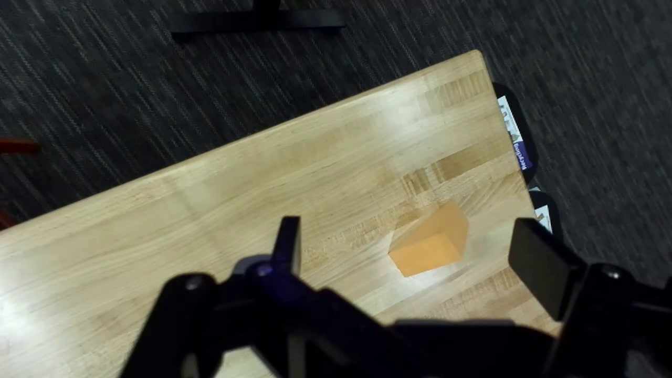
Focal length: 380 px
How wide is the orange triangular block seen at column 430, row 248 from the gripper's point of view?
roughly 54 millimetres
Give me the longest visible dimension of the orange triangular block seen at column 430, row 248.
That's around 100 millimetres.
